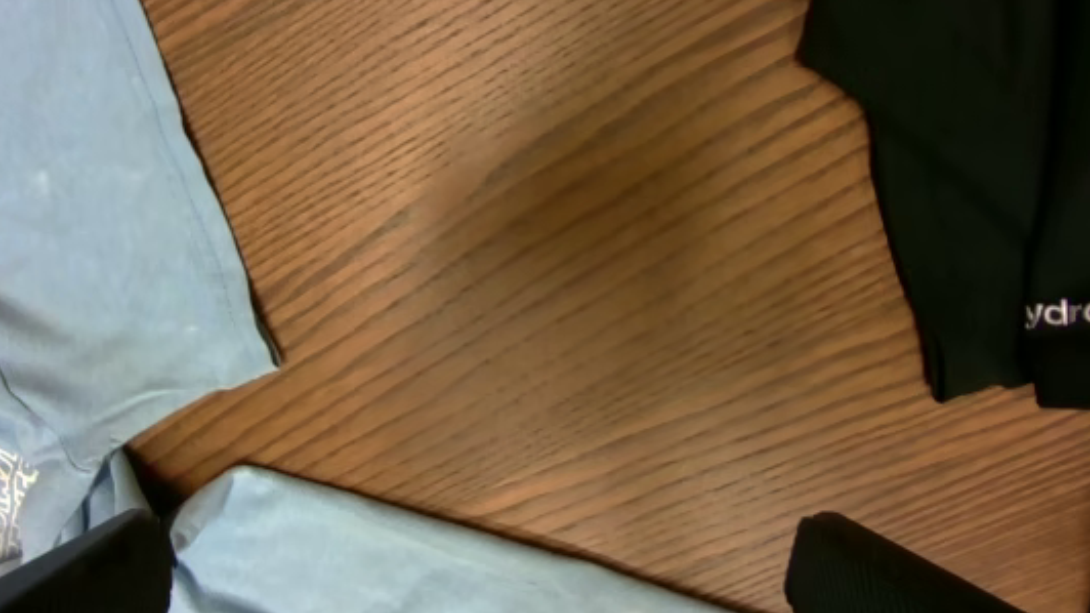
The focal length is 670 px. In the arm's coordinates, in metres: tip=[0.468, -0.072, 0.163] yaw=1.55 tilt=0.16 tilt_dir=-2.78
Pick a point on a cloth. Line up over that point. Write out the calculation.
Cloth: at (42, 314)
Spot straight below the gripper: (507, 272)
Error right in the picture ≈ -0.196 m
Error up in the picture ≈ -0.023 m
Picture right, in the arm's axes = (cos(yaw), sin(yaw)) = (cos(1.55), sin(1.55)) = (0.021, 1.000)
Picture up, in the arm's axes = (-sin(yaw), cos(yaw)) = (-1.000, 0.021)
Move = error right * picture right + error up * picture up = -0.196 * (0.021, 1.000) + (-0.023) * (-1.000, 0.021) = (0.019, -0.196) m
Target = tip + move = (0.468, -0.072) + (0.019, -0.196) = (0.487, -0.268) m
Length of the move = sqrt(0.019^2 + (-0.196)^2) = 0.197 m
Lined up to begin with (within 0.02 m)? 0.197 >= 0.02, so no
